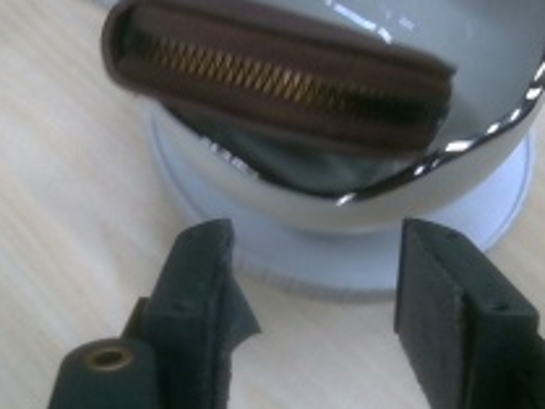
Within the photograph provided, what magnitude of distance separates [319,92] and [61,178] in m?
0.139

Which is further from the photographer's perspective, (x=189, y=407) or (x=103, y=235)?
(x=103, y=235)

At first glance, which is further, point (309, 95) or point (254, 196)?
point (254, 196)

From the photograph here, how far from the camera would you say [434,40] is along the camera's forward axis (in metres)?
0.210

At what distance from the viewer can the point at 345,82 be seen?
0.129 metres

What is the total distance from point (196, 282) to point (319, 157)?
0.275ft

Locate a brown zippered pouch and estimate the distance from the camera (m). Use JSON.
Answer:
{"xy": [275, 71], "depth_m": 0.131}

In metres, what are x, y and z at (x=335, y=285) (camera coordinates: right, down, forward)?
(0.023, 0.030, 0.211)

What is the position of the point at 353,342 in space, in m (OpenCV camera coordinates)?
(0.031, 0.053, 0.215)

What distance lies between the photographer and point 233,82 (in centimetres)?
13.4

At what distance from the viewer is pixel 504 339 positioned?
0.236 feet

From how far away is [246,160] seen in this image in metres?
0.162

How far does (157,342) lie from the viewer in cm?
7.3

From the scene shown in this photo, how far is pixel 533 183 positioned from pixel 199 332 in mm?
229

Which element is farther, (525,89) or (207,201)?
(207,201)

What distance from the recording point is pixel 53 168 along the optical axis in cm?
23.1

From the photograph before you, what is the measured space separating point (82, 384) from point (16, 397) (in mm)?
150

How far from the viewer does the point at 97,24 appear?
0.878 feet
